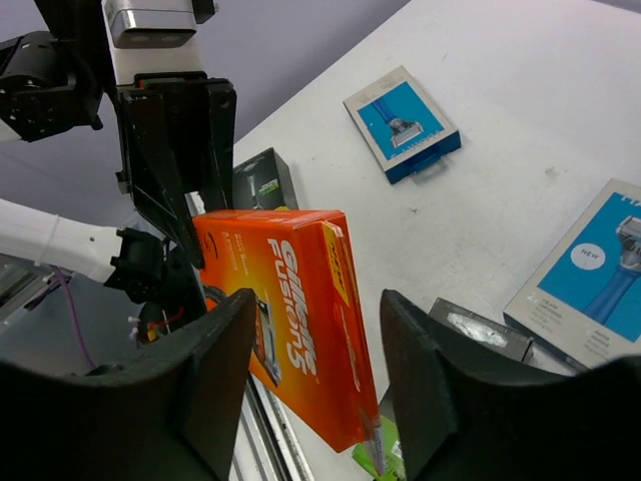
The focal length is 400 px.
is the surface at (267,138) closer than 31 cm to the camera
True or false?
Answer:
False
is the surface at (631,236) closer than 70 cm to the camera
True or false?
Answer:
True
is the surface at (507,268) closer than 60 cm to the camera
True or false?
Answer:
True
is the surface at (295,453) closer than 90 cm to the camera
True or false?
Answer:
True
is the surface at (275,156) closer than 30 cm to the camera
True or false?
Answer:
False
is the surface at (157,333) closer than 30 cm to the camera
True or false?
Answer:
False
